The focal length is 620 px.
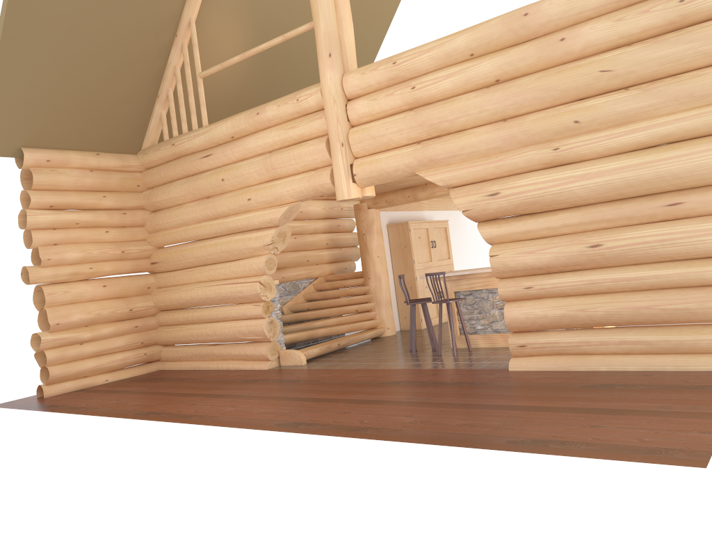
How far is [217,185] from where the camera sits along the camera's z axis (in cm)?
1111

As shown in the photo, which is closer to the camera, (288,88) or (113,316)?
(113,316)

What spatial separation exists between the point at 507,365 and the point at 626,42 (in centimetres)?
419

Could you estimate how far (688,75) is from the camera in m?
6.55

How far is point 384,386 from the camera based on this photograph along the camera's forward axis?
7915 mm

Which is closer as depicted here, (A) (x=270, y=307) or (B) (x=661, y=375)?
(B) (x=661, y=375)

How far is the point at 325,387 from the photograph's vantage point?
8347mm

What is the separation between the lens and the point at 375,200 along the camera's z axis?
13082 millimetres

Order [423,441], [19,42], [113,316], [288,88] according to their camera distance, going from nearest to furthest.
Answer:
[423,441], [19,42], [113,316], [288,88]

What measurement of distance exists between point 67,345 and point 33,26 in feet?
17.7

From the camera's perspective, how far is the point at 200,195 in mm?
11534

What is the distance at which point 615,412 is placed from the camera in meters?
5.45

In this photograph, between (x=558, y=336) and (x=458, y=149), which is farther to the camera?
(x=458, y=149)

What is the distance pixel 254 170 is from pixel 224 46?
3641mm

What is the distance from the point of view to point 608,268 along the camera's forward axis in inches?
285

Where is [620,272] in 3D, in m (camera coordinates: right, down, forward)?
(3.04, 0.07, 7.07)

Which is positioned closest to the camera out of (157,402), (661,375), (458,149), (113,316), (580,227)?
(661,375)

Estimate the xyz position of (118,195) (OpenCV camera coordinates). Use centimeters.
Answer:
(-464, -139, 1206)

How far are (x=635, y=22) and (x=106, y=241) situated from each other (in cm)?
965

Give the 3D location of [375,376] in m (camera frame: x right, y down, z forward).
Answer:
(0.28, 1.54, 8.68)

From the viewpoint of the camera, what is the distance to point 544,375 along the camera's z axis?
7.35 meters

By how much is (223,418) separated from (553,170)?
194 inches

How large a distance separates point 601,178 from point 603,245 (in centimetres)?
77
